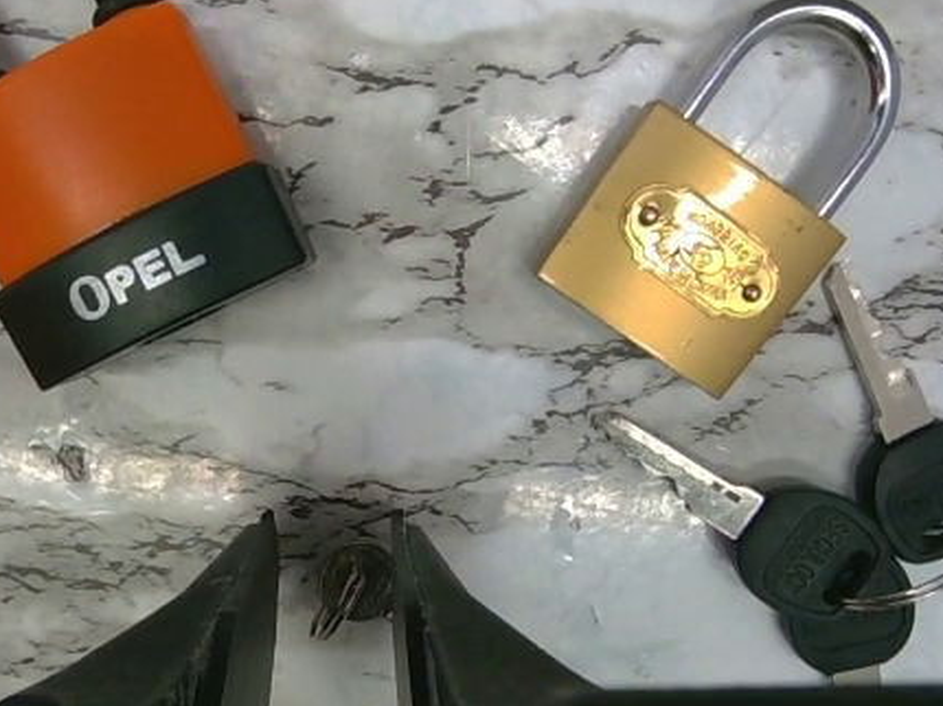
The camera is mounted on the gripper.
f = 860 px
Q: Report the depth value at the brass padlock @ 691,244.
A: About 5.1 inches from the camera.
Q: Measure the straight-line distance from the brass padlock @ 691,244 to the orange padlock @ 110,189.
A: About 3.3 inches.
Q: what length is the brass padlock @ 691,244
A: Roughly 2.2 inches.
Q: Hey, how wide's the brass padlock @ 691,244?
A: I'd put it at 1.4 inches.
